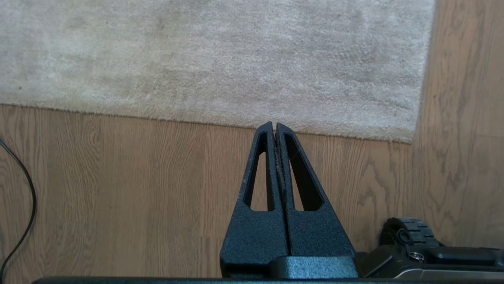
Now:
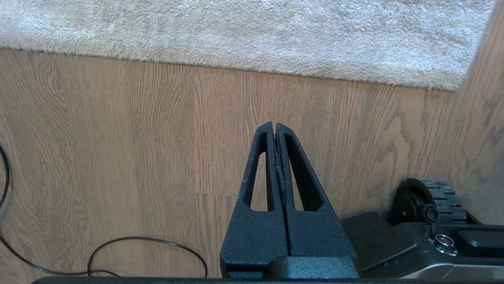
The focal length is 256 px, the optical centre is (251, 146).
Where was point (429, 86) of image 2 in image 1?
[389, 139]
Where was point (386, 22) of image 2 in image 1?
[349, 93]
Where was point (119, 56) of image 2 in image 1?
[149, 117]
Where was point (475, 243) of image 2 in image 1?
[441, 256]
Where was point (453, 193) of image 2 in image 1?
[426, 226]
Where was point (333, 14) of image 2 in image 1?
[310, 88]
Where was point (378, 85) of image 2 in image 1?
[350, 138]
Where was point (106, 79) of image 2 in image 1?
[136, 134]
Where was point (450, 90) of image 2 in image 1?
[406, 142]
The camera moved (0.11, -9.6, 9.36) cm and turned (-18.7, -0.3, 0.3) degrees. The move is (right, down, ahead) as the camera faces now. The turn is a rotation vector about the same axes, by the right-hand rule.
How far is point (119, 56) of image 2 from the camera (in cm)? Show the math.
Same point in image 1: (149, 117)
Lens distortion: small
With the camera's turn undone = (149, 117) rotated by (18.7, 0.3, -0.3) degrees = (140, 27)
Disparity in y = 27 - 56 = -29 px
Pixels from centre = 27 - 146 = -119 px
Depth = (focal length * move down - pixels from centre * move ahead) / disparity = (256 * (-9.6) - (-119) * 9.36) / (-29) = (-2457.6 - (-1113.84)) / (-29) = -1343.76 / (-29) = 46.3 cm
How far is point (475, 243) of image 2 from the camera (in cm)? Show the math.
Same point in image 1: (441, 256)
Lens distortion: small
With the camera's turn undone = (441, 256) rotated by (18.7, 0.3, -0.3) degrees = (428, 166)
Disparity in y = 166 - 243 = -77 px
Pixels from centre = 166 - 146 = 20 px
Depth = (focal length * move down - pixels from centre * move ahead) / disparity = (256 * (-9.6) - 20 * 9.36) / (-77) = (-2457.6 - 187.2) / (-77) = -2644.8 / (-77) = 34.3 cm
